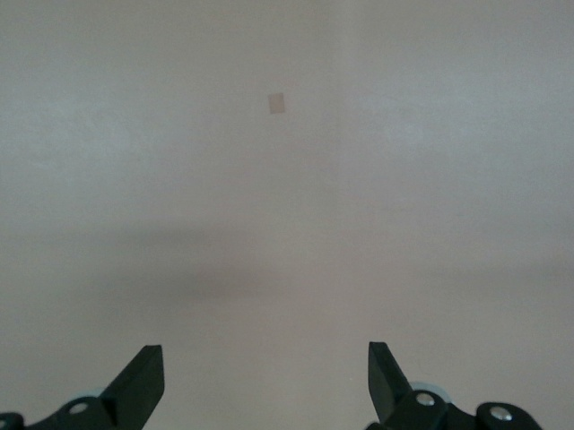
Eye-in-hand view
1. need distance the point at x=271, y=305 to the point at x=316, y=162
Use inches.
9.6 inches
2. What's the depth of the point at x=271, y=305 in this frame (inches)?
22.6 inches
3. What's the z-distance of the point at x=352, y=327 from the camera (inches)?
22.6 inches
